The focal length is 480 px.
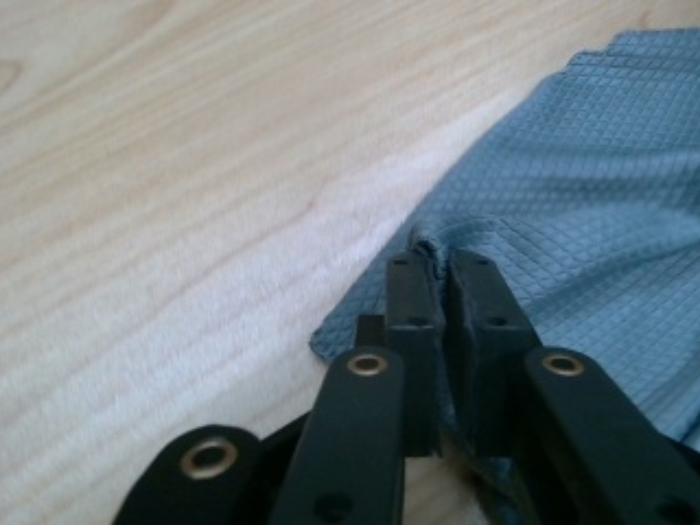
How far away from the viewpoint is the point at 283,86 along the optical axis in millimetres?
149

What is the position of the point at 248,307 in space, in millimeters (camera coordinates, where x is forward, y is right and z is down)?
(121, -25, 11)

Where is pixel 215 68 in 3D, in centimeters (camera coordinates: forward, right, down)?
(15.2, -4.2, -6.1)

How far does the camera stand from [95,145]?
0.142 m

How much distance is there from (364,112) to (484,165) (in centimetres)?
4.5

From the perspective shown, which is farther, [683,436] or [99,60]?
[99,60]

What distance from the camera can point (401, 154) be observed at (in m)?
0.137

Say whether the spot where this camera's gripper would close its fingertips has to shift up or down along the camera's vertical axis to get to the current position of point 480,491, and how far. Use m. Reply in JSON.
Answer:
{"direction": "down", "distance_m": 0.042}

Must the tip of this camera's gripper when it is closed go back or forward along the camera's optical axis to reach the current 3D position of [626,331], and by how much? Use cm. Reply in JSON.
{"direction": "back", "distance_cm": 1.8}

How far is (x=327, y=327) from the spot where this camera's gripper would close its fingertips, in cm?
2.6

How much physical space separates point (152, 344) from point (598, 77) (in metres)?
0.141

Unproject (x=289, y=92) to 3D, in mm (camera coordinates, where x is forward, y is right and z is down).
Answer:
(148, -18, -52)

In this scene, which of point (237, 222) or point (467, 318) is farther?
point (237, 222)

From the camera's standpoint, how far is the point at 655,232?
99mm

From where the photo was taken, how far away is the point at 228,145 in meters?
0.140

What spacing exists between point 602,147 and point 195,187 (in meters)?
0.110

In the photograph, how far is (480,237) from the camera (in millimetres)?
104

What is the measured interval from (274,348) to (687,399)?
88 mm

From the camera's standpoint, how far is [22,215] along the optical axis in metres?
0.133

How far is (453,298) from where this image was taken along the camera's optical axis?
90mm

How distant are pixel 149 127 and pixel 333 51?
61mm

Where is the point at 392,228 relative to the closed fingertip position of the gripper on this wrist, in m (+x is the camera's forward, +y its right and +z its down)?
(0.015, -0.008, -0.017)

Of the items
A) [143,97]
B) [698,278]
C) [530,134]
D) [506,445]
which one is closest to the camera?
[506,445]

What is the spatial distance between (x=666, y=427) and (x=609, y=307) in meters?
0.025

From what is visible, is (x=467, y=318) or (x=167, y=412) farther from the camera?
(x=167, y=412)

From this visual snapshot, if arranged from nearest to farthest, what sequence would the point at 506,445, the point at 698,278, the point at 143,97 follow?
the point at 506,445 < the point at 698,278 < the point at 143,97

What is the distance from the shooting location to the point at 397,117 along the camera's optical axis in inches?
5.61
